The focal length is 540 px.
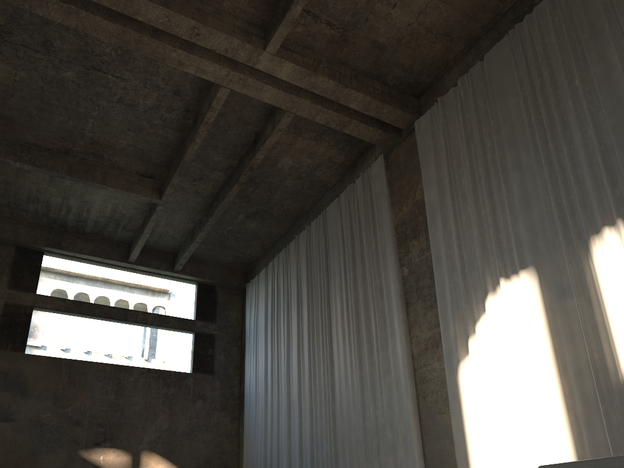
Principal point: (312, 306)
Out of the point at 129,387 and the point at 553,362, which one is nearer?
the point at 553,362

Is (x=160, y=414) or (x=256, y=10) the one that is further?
(x=160, y=414)

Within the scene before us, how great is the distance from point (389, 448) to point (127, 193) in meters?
8.82

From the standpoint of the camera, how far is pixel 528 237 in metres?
8.01

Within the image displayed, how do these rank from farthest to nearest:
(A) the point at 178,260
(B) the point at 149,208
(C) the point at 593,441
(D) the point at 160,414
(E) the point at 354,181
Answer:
(A) the point at 178,260 → (D) the point at 160,414 → (B) the point at 149,208 → (E) the point at 354,181 → (C) the point at 593,441

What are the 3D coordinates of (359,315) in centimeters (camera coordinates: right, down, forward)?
(105, 21, 1176)

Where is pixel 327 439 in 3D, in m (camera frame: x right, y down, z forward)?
(0.35, 2.98, 11.97)

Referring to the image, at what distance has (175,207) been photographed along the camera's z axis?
49.0ft

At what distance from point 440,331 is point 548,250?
7.82 ft

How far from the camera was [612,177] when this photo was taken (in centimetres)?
702

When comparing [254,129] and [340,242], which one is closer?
[254,129]

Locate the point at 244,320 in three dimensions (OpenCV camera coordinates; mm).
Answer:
(-2276, 487, 18101)

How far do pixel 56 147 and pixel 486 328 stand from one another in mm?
10447

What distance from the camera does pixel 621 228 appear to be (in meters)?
6.73

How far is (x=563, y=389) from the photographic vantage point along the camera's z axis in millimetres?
7095

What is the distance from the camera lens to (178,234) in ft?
53.4

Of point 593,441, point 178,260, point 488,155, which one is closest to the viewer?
point 593,441

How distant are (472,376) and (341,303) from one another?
455cm

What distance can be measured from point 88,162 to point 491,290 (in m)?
9.99

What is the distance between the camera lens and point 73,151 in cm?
1265

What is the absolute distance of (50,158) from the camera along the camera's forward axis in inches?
495

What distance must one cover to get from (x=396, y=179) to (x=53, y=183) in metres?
8.74

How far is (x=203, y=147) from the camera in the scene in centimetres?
1265
